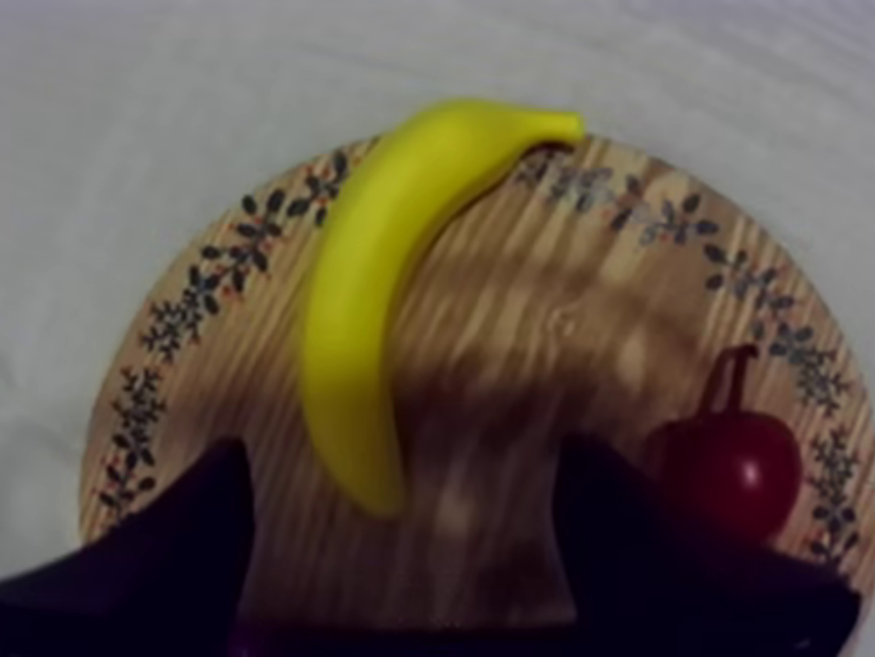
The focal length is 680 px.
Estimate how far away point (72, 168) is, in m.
0.30
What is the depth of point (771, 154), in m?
0.24
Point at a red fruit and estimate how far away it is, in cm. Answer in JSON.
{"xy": [736, 472], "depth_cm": 19.5}
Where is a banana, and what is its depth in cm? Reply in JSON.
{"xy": [367, 315], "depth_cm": 22.3}
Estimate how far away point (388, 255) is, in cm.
22.2
